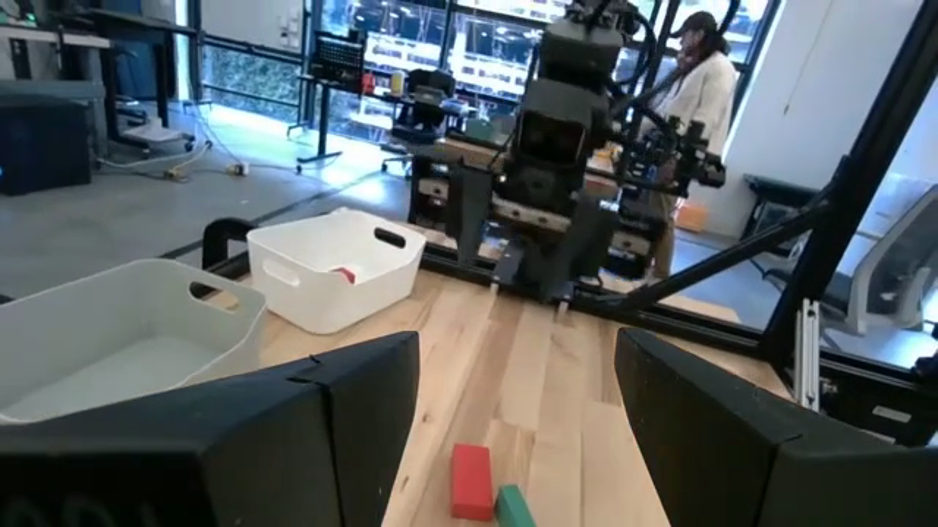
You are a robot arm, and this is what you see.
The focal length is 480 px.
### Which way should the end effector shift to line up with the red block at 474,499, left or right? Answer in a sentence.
In the photo, the red block at 474,499 is found to the left of the gripper.

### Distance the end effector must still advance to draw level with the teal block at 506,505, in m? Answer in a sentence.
Measured along the approach axis, the fingertips are short of the teal block at 506,505 by 0.166 m.

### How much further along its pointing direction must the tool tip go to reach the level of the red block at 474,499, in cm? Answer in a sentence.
Looking down the gripper's axis, the fingertips are behind the red block at 474,499 by 17.3 cm.

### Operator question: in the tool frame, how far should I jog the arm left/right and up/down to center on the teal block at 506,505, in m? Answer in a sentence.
In the gripper frame, pointing the fingers straight at the teal block at 506,505 calls for a shift of 0.013 m right and 0.222 m down.

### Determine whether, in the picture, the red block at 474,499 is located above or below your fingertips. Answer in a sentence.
In the picture, the red block at 474,499 is below the fingertips.

